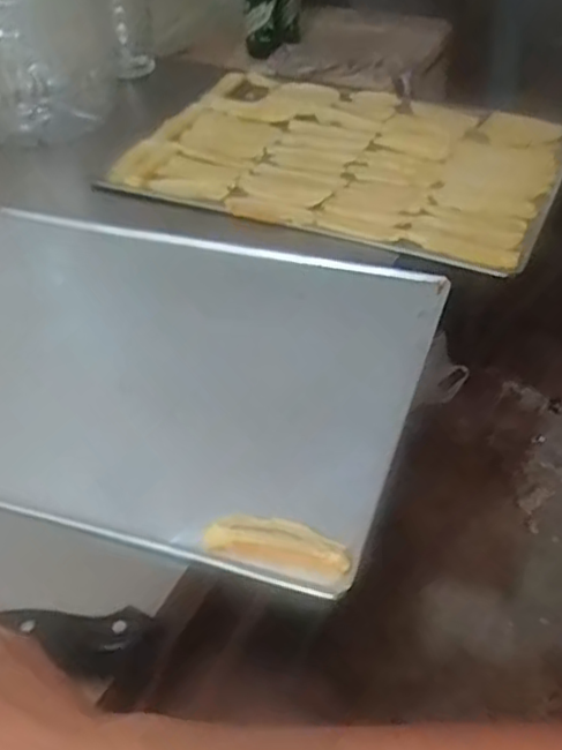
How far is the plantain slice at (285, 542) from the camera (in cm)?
44.8
